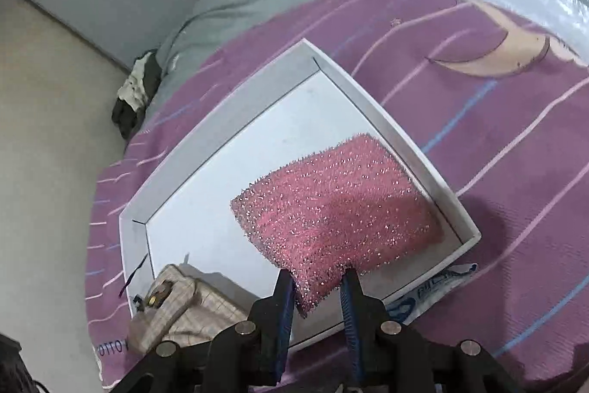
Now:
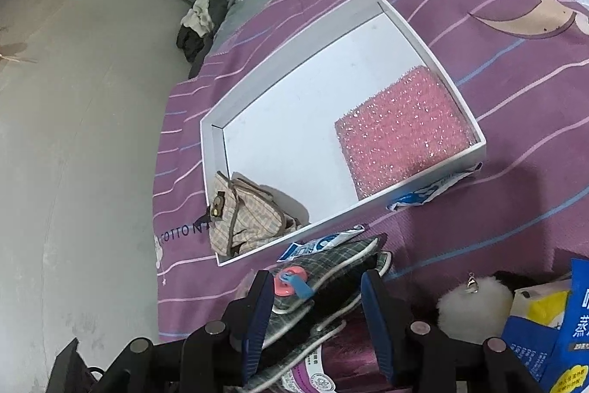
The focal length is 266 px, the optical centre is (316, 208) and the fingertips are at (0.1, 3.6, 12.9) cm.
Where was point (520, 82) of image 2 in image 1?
[500, 136]
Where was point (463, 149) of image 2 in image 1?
[439, 245]
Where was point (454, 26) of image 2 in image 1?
[411, 76]
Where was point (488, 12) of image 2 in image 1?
[450, 53]
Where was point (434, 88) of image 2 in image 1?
[384, 160]
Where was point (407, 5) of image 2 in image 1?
[350, 56]
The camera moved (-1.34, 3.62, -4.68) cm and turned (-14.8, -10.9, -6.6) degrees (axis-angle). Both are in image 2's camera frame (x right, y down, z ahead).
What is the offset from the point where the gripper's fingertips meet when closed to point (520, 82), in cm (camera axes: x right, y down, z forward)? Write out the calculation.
Same point in image 1: (500, 136)
Lens distortion: too large to triangulate
Depth by eye ≈ 13.4 cm
Right of the camera ≈ 14.8 cm
Down from the camera ≈ -9.2 cm
From the fingertips = (right, down, depth) - fingertips = (14.8, -9.2, 13.4) - (0.1, 3.6, 12.9) = (14.7, -12.8, 0.5) cm
Would the fingertips close on that exact spot? no
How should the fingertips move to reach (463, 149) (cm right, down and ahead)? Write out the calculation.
Same point in image 1: (439, 245)
Lens distortion: too large to triangulate
Depth by eye ≈ 14.7 cm
Right of the camera ≈ 9.3 cm
Down from the camera ≈ -3.7 cm
From the fingertips = (right, down, depth) - fingertips = (9.3, -3.7, 14.7) - (0.1, 3.6, 12.9) = (9.2, -7.3, 1.8) cm
Would the fingertips close on that exact spot? no
